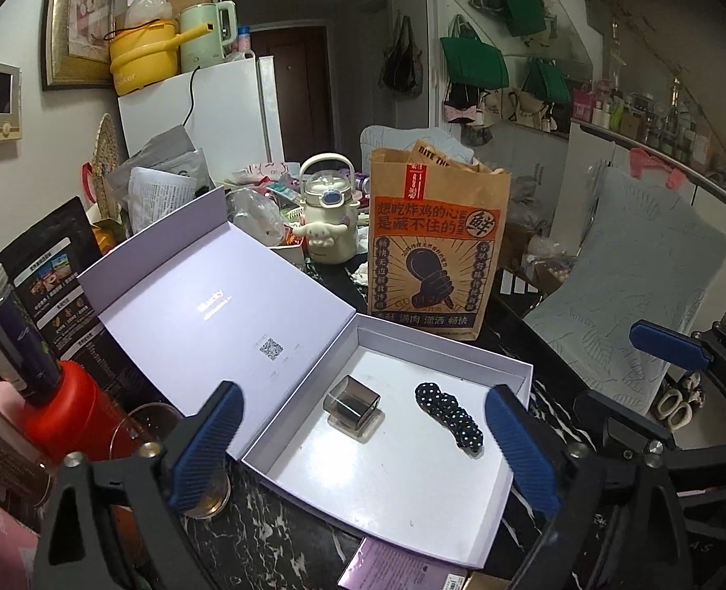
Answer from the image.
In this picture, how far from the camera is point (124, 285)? ~11 inches
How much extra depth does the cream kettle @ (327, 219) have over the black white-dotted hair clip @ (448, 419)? ~8 inches
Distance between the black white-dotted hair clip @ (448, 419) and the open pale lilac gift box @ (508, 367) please ~4 inches
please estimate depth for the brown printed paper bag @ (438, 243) ~13 inches
